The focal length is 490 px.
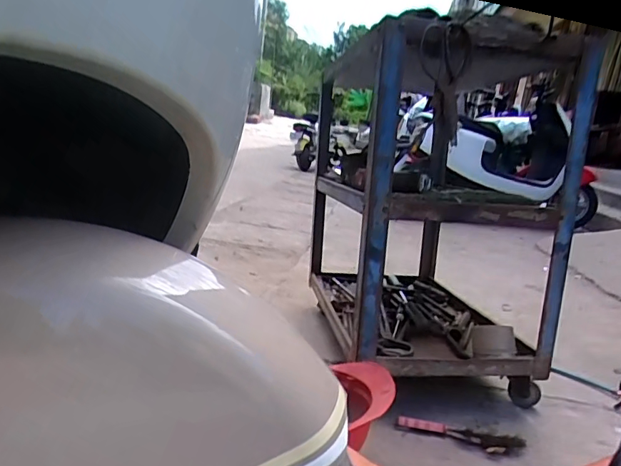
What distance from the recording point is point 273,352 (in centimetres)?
29.5

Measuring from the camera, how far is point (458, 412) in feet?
3.359

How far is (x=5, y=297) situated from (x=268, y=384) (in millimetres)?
145

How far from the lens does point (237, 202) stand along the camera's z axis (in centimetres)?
284.9

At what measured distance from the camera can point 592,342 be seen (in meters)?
1.495

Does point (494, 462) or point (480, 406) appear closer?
point (494, 462)

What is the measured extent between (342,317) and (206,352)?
0.943 metres

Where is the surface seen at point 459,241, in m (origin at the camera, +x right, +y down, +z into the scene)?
(0.796, 0.047, 2.617)

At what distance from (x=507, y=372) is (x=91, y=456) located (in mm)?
894

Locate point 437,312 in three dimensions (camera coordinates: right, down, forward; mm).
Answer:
(347, 217, 1329)

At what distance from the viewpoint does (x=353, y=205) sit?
3.288ft

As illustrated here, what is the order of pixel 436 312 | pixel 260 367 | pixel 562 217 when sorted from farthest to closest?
pixel 436 312 > pixel 562 217 > pixel 260 367

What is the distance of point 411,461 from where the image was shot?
0.877 meters

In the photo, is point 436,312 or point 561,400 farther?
point 436,312

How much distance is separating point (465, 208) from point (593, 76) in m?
0.292

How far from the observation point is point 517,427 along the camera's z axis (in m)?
0.998

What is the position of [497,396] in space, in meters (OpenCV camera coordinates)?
(0.423, 0.371, 1.099)

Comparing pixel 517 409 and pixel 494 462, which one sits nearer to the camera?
pixel 494 462

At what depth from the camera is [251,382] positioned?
0.272 m

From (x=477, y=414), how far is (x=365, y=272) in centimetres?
42.3

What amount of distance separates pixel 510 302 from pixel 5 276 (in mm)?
1832

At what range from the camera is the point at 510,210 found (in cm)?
91.1

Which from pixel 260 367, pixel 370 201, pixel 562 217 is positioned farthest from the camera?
pixel 562 217
